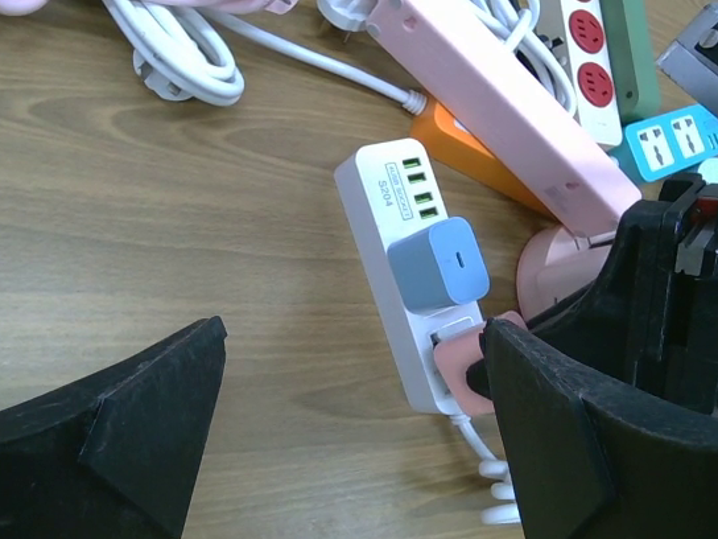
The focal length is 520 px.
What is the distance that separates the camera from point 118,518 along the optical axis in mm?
91

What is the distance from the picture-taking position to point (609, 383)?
3.67 inches

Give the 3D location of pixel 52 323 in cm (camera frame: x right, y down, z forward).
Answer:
(-14.1, 2.5, 23.9)

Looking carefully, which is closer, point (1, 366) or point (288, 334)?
point (1, 366)

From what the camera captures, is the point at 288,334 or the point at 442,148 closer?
the point at 288,334

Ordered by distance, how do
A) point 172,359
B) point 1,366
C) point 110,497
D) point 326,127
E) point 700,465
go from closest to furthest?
1. point 700,465
2. point 110,497
3. point 172,359
4. point 1,366
5. point 326,127

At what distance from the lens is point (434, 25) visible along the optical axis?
0.893 feet

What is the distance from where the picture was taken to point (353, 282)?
0.306m

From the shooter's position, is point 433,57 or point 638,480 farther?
point 433,57

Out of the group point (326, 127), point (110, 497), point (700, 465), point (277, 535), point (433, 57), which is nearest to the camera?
point (700, 465)

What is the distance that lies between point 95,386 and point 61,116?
21.2 centimetres

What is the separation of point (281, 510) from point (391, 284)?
131mm

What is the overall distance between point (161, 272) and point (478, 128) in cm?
20.0

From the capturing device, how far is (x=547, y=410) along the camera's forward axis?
10.0cm

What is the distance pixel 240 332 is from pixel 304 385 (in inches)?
1.77

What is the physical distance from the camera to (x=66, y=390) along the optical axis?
0.095 m

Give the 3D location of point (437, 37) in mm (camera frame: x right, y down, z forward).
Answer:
(42, -125, 276)

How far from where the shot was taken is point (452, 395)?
0.931 feet

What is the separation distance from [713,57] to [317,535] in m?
0.269

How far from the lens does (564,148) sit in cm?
29.5

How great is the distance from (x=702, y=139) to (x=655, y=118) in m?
0.062

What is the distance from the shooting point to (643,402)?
0.276 feet

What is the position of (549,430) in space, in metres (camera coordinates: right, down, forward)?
(0.037, 0.031, 0.099)
